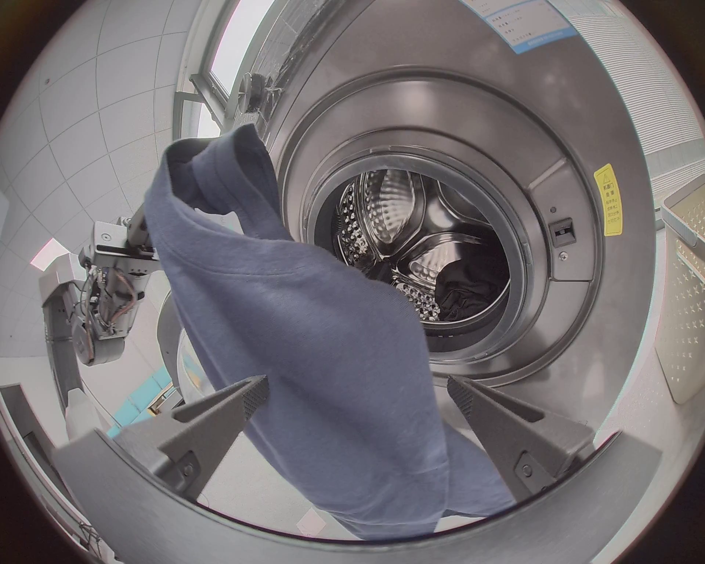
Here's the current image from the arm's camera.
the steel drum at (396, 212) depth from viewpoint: 49.8 centimeters
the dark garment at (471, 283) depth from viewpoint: 31.0 centimeters
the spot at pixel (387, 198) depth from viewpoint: 49.4 centimeters
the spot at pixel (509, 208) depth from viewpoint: 12.2 centimeters
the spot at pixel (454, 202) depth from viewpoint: 38.0 centimeters
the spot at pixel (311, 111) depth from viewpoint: 16.2 centimeters
